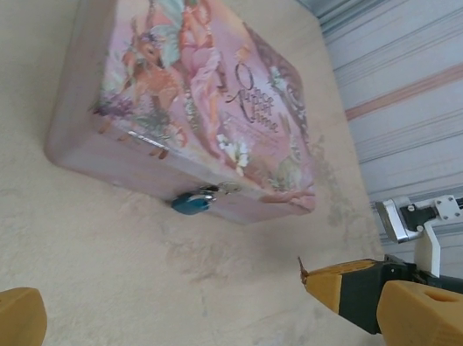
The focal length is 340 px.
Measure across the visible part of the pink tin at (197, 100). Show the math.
True span ≈ 18.9 cm
Opposite edges: (168, 200), (226, 7)
Apparent span = √((226 - 168)² + (200 - 7)²) = 202 px
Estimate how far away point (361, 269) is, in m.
0.309
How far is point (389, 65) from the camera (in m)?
0.754
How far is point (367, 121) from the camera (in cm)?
78.3
